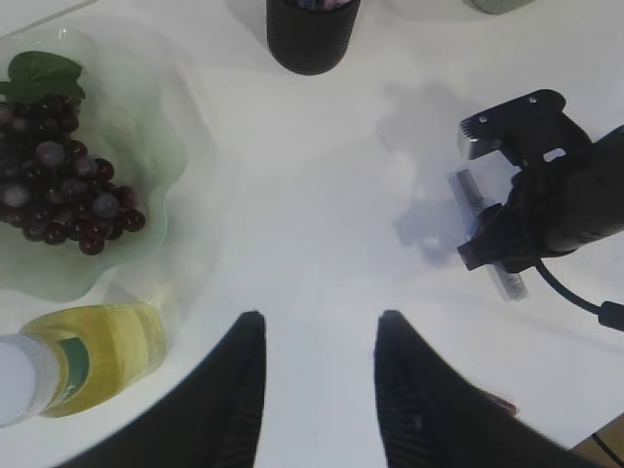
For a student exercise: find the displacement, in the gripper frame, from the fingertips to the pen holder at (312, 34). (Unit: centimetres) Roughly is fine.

0 left, then 7 up, then 33 forward

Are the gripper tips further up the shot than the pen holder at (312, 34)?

no

